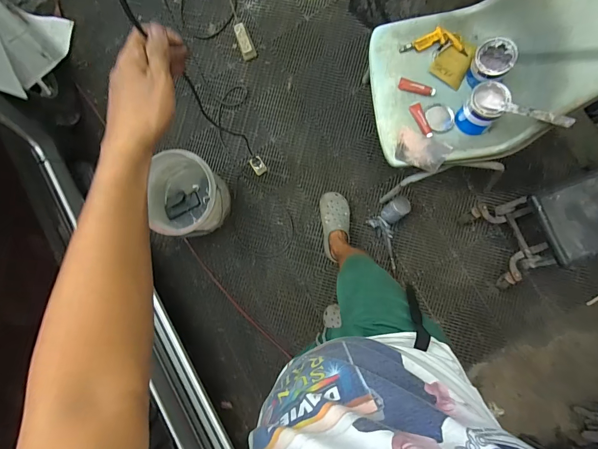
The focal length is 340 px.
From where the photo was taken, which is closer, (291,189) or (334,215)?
(334,215)

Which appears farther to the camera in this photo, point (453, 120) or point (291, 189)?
point (291, 189)

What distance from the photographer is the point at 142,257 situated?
338mm

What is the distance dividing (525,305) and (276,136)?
4.083 ft

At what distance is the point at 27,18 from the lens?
4.943ft

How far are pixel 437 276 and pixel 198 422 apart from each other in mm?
1037

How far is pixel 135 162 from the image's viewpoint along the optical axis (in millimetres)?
342

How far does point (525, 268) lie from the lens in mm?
1243

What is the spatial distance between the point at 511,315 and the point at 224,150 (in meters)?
1.388

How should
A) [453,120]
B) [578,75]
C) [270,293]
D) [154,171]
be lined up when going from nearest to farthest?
[578,75] → [453,120] → [154,171] → [270,293]

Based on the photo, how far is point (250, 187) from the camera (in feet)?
4.916

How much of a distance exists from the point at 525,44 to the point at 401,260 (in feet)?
2.714

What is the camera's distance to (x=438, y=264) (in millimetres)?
1401

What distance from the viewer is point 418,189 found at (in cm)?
142.5

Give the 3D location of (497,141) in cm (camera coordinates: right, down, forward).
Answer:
(60.7, -25.2, 104.0)

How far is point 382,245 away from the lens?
1.398 metres

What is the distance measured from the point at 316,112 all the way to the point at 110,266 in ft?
4.370

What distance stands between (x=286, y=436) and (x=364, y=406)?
0.265 ft

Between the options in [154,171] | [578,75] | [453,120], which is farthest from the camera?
[154,171]

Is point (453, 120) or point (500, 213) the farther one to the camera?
point (500, 213)

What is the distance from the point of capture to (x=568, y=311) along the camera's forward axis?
4.463 feet

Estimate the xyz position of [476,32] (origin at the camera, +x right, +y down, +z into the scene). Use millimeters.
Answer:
(536, -579, 1028)

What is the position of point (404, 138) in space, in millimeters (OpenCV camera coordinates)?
(315, -256, 1015)
